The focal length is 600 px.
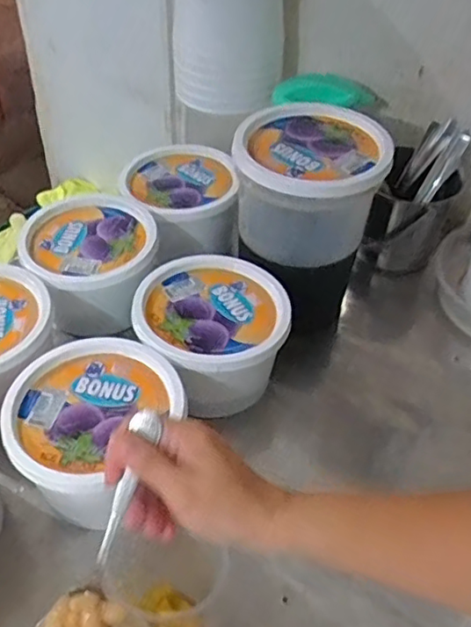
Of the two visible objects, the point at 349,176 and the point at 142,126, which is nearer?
the point at 349,176

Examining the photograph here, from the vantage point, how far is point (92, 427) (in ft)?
1.82

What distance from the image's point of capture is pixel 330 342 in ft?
2.71

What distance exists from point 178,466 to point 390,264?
2.093ft

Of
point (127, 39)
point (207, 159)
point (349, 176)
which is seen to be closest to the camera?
point (349, 176)

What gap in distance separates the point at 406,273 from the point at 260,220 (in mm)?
305

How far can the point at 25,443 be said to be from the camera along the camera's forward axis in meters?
0.54

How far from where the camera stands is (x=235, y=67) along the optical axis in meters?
0.97

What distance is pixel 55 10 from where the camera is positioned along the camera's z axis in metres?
1.34

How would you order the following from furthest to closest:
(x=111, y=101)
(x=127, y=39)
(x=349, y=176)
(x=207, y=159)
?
(x=111, y=101) → (x=127, y=39) → (x=207, y=159) → (x=349, y=176)

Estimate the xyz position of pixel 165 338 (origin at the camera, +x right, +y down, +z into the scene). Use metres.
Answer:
(-0.074, 0.027, 0.633)

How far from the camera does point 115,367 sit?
61.0 centimetres

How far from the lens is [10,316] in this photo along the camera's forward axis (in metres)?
0.67

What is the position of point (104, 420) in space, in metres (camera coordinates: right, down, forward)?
(-0.125, 0.102, 0.560)

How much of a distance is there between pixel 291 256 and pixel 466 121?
16.95 inches

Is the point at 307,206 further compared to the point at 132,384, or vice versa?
the point at 307,206

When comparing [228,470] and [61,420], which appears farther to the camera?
[61,420]

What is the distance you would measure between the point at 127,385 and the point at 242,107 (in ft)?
1.98

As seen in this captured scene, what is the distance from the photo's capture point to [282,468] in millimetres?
686

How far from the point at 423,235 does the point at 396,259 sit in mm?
54

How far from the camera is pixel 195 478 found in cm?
36.0

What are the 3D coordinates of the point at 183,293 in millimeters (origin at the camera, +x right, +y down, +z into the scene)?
(-61, -23, 697)

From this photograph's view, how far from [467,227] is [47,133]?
1204 millimetres
